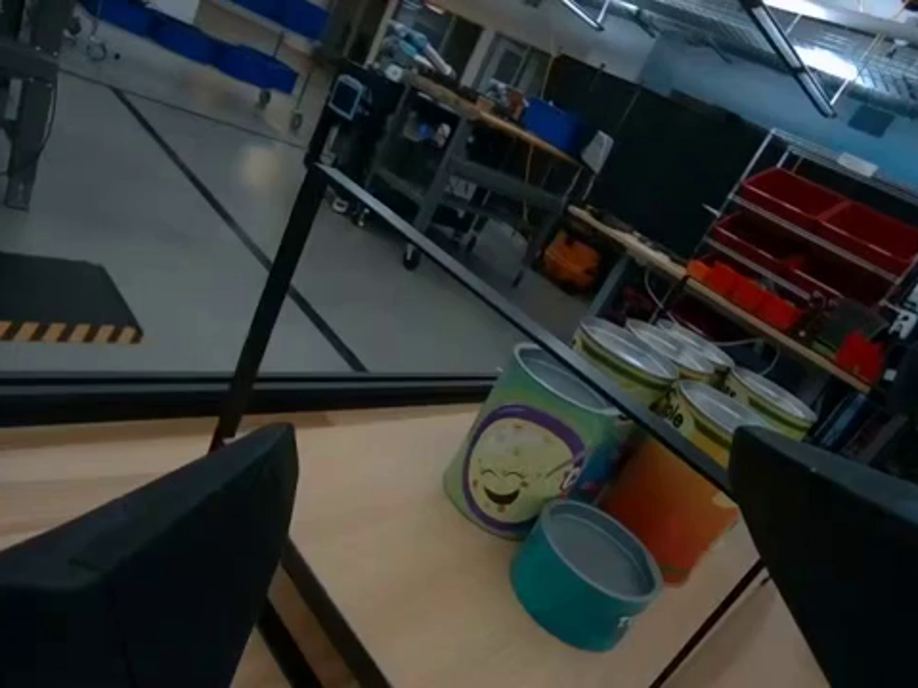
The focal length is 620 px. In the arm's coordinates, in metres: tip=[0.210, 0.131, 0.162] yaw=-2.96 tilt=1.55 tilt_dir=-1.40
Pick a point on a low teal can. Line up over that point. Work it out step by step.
Low teal can: pixel (586, 574)
Going straight down, the gripper lands: below the image
Gap right in the image ≈ 0.099 m
Gap up in the image ≈ 0.126 m
Image right, in the arm's axes = (cos(yaw), sin(yaw)) = (cos(-2.96), sin(-2.96)) = (-0.984, -0.181)
Image up, in the arm's axes = (-sin(yaw), cos(yaw)) = (0.181, -0.984)
Move = gap right × image right + gap up × image up = 0.099 × (-0.984, -0.181) + 0.126 × (0.181, -0.984) = (-0.075, -0.142) m
Goal = tip + move = (0.210, 0.131) + (-0.075, -0.142) = (0.135, -0.011) m
Length of the move = √((-0.075)² + (-0.142)²) = 0.161 m
Lined up to begin with (within 0.02 m)? 0.161 ≥ 0.02, so no
